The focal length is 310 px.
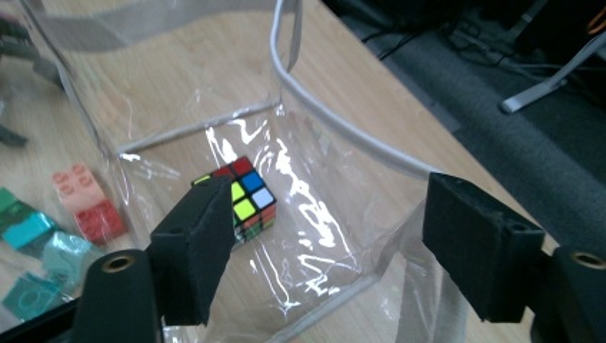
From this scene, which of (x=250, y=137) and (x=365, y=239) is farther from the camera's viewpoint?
(x=250, y=137)

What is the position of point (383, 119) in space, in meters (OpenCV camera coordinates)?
(0.111, -0.071, 0.424)

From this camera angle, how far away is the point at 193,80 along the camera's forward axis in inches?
15.65

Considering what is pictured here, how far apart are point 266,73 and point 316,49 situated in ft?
0.315

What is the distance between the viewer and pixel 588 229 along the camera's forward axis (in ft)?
4.060

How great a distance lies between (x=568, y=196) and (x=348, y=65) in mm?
1373

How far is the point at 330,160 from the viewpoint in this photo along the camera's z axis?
1.227 feet

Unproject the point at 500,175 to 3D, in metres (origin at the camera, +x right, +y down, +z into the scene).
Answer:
(0.831, 0.014, 1.296)

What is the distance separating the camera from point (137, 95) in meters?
0.373

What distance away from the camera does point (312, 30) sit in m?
0.489

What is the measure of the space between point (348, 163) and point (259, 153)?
10.7 cm

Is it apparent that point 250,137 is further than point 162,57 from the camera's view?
No

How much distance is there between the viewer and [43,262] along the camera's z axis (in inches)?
9.75

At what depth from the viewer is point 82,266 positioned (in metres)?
0.251

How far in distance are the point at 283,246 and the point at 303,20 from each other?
1.211 ft

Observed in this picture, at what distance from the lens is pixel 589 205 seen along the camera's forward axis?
4.274 ft

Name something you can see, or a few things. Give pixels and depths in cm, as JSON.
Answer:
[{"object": "bag", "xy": [342, 129], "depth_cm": 13.6}, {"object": "cube", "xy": [246, 196], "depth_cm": 26.9}]

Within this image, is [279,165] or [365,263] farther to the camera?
[279,165]
